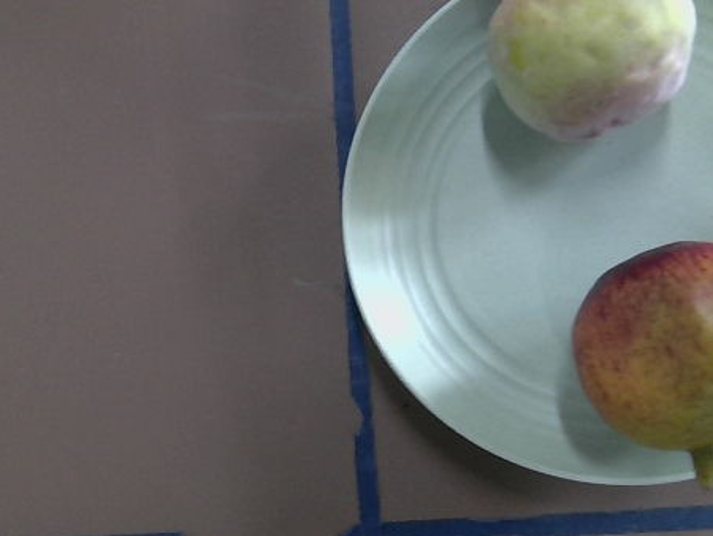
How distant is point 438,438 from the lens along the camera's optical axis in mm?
332

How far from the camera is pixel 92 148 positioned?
0.387 meters

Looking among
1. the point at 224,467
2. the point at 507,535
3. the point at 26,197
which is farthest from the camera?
the point at 26,197

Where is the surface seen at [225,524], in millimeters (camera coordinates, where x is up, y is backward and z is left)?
(-122, -345, 62)

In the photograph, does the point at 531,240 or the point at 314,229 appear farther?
the point at 314,229

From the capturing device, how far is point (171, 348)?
0.363 meters

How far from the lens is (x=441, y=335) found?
322 millimetres

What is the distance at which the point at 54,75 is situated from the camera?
0.397 m

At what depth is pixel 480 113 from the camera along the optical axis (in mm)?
336

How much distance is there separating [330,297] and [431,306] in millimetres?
53

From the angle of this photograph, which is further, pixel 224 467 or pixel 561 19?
pixel 224 467

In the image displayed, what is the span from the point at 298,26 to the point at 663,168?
0.188 metres

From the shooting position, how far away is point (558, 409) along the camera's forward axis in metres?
0.309

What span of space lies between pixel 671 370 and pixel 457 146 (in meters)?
0.142

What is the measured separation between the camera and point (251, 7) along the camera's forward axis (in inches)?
15.00

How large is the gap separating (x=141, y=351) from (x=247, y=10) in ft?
0.594

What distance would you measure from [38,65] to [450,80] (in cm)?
22.4

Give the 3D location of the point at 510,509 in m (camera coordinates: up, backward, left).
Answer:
(-0.108, -0.322, -0.069)

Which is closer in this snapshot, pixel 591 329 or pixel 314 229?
pixel 591 329

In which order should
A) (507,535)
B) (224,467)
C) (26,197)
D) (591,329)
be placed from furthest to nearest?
(26,197) > (224,467) > (507,535) > (591,329)

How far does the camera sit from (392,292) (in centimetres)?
32.5

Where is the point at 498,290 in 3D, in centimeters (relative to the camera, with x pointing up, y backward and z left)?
(-1.0, -32.7, -6.4)

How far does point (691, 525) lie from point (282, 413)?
18.8cm
